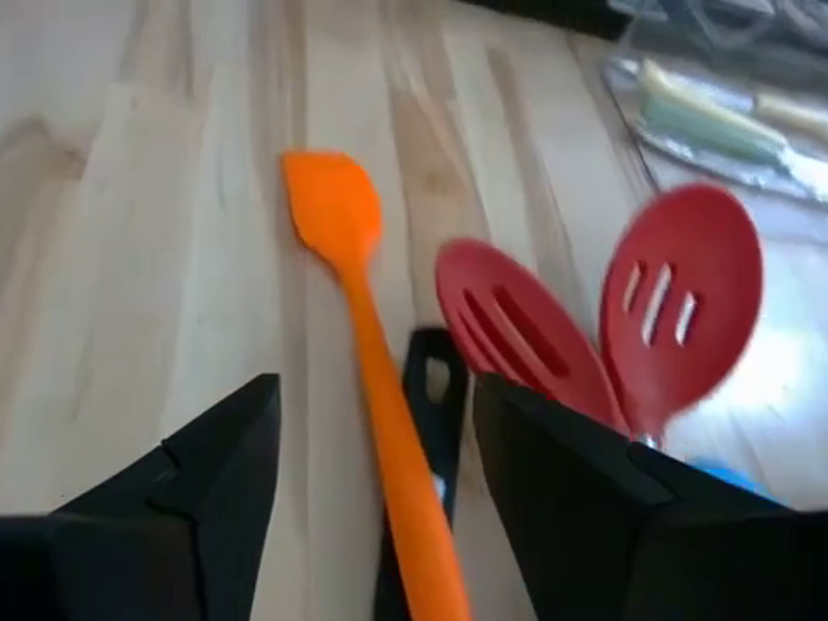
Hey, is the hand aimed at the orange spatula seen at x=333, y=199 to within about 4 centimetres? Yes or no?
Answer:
yes
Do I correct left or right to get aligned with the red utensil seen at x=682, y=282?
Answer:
right
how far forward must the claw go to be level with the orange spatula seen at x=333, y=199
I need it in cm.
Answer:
14.5
